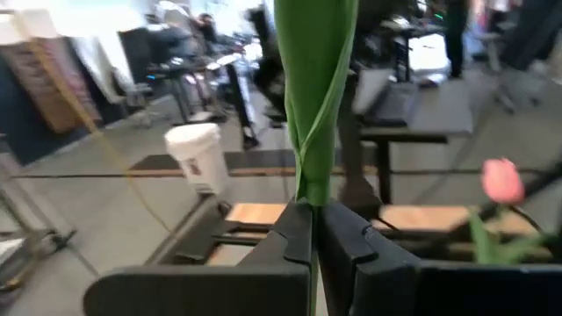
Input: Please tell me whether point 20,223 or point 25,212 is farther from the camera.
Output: point 25,212
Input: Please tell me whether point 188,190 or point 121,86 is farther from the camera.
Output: point 121,86
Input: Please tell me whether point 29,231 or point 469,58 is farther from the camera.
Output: point 469,58
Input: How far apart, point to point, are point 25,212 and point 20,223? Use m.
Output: 0.86
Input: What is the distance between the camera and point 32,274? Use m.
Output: 2.08
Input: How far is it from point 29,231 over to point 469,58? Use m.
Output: 4.54
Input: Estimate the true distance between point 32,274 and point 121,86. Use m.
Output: 3.58
